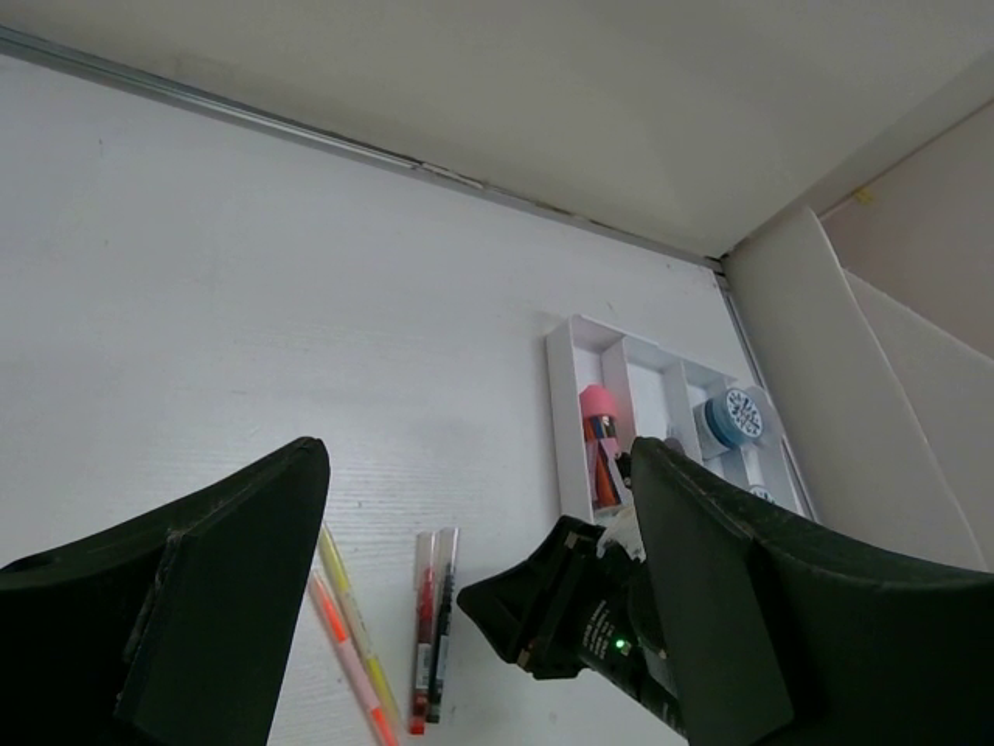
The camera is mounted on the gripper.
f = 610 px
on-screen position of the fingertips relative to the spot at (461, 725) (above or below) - Above.
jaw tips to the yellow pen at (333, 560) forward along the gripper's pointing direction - 9.1 cm.
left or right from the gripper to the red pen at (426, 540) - Left.
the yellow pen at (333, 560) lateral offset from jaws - 11.3 cm to the left.
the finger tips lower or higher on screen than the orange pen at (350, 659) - Higher.
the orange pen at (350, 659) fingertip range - 32.0 cm.
